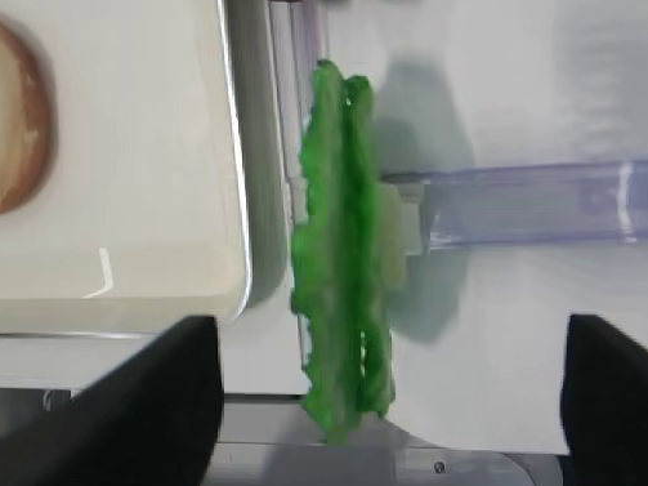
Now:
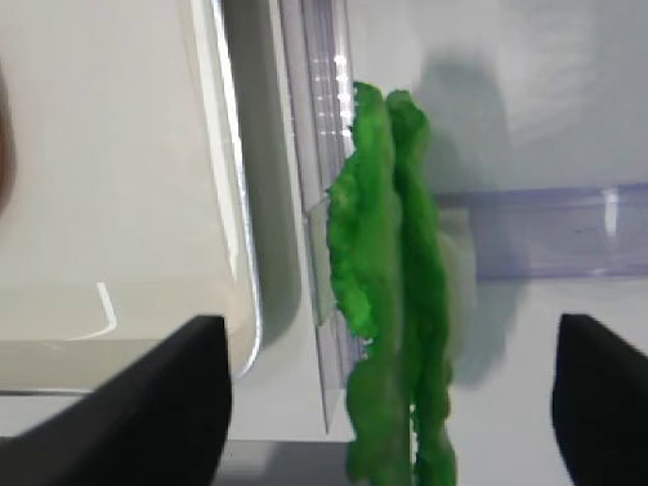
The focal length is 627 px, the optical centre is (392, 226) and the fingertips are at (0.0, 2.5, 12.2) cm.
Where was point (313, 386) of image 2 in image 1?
[296, 341]
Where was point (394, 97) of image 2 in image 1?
[353, 78]
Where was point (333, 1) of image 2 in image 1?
[315, 13]
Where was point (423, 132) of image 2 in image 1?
[366, 92]
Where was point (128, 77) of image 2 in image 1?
[150, 72]
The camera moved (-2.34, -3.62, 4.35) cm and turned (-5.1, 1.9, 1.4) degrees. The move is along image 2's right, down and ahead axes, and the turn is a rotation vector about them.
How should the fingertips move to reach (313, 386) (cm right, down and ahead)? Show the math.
Same point in image 1: (296, 341)
Lens distortion: small
With the camera's turn undone = (296, 341) rotated by (5.1, -1.9, -1.4) degrees = (278, 287)
Parallax in y = 287 - 386 = -99 px
Pixels from centre = 287 - 226 = 61 px
Depth = (focal length * move down - pixels from centre * move ahead) / parallax = (627 * (-3.62) - 61 * 4.35) / (-99) = (-2269.74 - 265.35) / (-99) = -2535.09 / (-99) = 25.6 cm
Right of the camera = (x - centre x) * depth / focal length = (313 - 392) * 25.6 / 627 = -3.2 cm
Down from the camera = (y - centre y) * depth / focal length = (386 - 226) * 25.6 / 627 = 6.5 cm
Offset = (right, down, depth) - fingertips = (-3.2, 6.5, 25.6) - (0.0, 2.5, 12.2) = (-3.2, 4.0, 13.4) cm
Between the fingers? no
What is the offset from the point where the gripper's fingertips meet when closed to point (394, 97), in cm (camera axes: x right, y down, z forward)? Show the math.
Same point in image 1: (353, 78)
Lens distortion: small
With the camera's turn undone = (353, 78) rotated by (5.1, -1.9, -1.4) degrees = (326, 18)
Parallax in y = 18 - 97 = -79 px
Pixels from centre = 18 - 226 = -208 px
Depth = (focal length * move down - pixels from centre * move ahead) / parallax = (627 * (-3.62) - (-208) * 4.35) / (-79) = (-2269.74 - (-904.8)) / (-79) = -1364.94 / (-79) = 17.3 cm
Right of the camera = (x - centre x) * depth / focal length = (394 - 392) * 17.3 / 627 = 0.1 cm
Down from the camera = (y - centre y) * depth / focal length = (97 - 226) * 17.3 / 627 = -3.6 cm
Offset = (right, down, depth) - fingertips = (0.1, -3.6, 17.3) - (0.0, 2.5, 12.2) = (0.1, -6.1, 5.1) cm
Between the fingers? no
